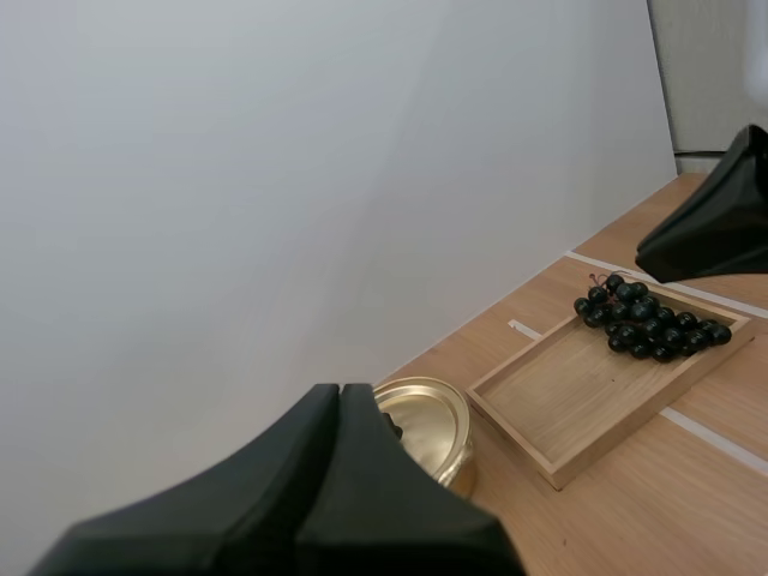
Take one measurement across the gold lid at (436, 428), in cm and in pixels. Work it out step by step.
Real size: about 13.5 cm
Endpoints: (405, 378), (472, 485)
Size in pixels = sqrt((472 - 405)^2 + (485 - 378)^2) = 126 px
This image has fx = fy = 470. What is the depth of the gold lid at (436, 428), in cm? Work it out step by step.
Depth = focal length * real size / size in pixels = 470 * 13.5 / 126 = 50.4 cm
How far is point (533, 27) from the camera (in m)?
0.614
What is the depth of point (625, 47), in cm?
68.0
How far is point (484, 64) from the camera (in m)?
0.603
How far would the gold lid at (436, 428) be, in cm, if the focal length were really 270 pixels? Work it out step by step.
Depth = focal length * real size / size in pixels = 270 * 13.5 / 126 = 28.9 cm
